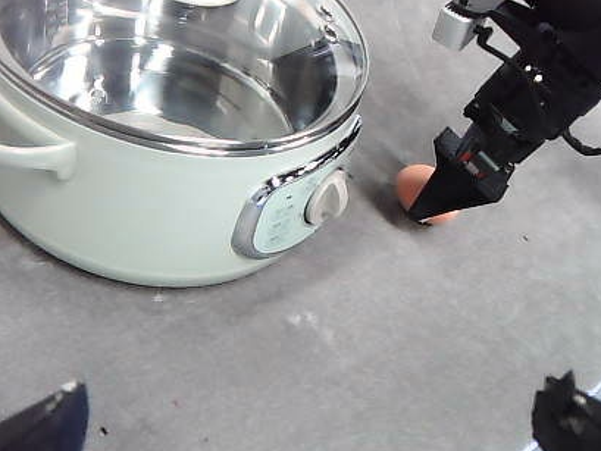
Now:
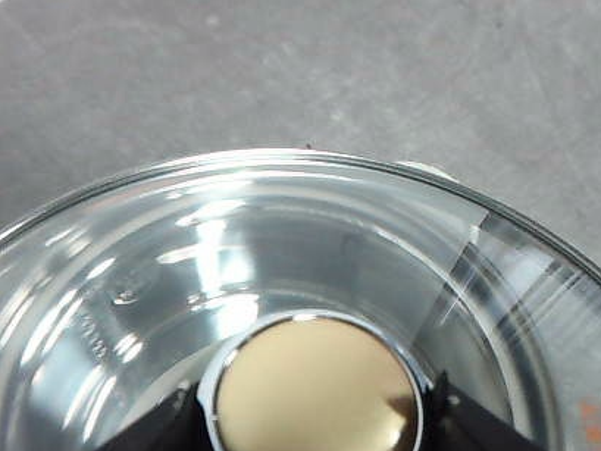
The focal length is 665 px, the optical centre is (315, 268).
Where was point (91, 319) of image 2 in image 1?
out of view
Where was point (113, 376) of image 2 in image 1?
out of view
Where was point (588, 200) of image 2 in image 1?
[421, 92]
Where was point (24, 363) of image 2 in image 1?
out of view
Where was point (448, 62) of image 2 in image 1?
out of view
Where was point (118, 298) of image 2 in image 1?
out of view
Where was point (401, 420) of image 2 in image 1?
out of view
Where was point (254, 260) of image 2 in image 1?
out of view
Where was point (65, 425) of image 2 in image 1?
out of view
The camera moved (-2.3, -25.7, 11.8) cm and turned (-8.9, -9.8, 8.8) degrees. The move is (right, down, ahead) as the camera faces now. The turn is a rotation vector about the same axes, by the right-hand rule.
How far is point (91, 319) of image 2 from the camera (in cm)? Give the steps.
Same point in image 1: out of view, so can't triangulate
Depth by eye ≈ 19.8 cm
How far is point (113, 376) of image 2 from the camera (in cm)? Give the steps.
Same point in image 1: out of view, so can't triangulate
Depth by eye ≈ 20.1 cm
